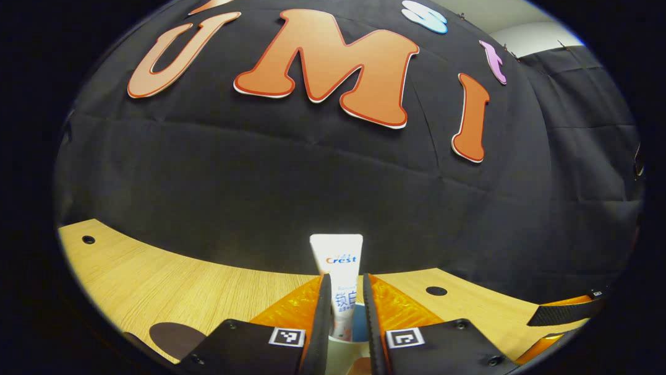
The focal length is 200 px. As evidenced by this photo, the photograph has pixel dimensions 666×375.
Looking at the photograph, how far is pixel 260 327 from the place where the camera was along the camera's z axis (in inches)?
2.46

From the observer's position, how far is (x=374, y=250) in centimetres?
46.0

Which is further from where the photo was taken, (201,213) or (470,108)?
(470,108)

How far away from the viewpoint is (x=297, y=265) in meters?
0.421

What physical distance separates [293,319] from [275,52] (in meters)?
0.468

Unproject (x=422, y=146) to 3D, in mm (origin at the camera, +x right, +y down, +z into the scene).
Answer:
(217, -115, 437)

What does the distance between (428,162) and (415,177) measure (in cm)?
6.1

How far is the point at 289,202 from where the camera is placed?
389 mm

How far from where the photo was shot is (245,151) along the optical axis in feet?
1.131

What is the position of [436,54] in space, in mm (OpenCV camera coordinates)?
(296, -454, 399)

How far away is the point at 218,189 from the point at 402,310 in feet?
1.233

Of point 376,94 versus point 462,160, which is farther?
point 462,160

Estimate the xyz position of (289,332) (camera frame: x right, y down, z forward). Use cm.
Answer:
(-2.1, 7.1, 6.2)

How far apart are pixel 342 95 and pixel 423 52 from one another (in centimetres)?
32.1

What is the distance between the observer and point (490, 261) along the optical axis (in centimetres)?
60.4

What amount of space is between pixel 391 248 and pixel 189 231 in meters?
0.486

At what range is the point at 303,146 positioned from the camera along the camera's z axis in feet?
1.226

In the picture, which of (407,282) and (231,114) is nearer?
(231,114)

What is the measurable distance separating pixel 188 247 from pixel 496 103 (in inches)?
43.24

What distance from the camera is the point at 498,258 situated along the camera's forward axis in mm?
594

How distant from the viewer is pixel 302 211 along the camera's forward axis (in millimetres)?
400
